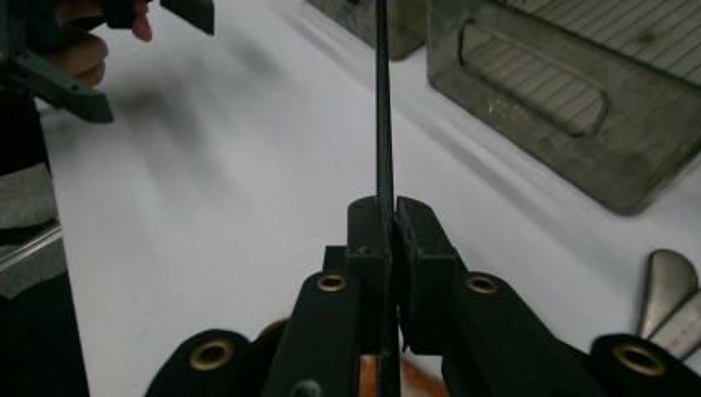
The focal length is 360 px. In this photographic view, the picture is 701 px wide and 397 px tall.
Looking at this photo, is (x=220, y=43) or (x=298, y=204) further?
(x=220, y=43)

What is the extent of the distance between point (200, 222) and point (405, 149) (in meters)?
0.136

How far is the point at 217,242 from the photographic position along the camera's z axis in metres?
0.215

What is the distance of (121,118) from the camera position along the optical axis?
304 millimetres

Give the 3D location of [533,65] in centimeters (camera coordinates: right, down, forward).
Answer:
(8.5, -6.2, 16.6)

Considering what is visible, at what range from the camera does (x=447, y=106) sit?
23.8cm

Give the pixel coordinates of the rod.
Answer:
(382, 100)

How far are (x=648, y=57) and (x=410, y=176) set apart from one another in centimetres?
17.3

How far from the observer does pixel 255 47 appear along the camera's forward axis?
32.2 cm

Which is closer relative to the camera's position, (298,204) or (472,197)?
(472,197)

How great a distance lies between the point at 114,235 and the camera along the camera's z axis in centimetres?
23.4

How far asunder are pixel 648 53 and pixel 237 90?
29.1cm

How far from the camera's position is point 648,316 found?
0.478 feet

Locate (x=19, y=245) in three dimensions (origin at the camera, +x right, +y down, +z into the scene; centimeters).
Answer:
(-107.8, 15.3, 116.3)

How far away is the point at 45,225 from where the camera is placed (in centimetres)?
117.7

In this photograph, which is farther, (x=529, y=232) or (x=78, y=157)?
(x=78, y=157)

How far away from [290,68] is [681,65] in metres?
0.264

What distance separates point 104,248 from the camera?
9.04 inches
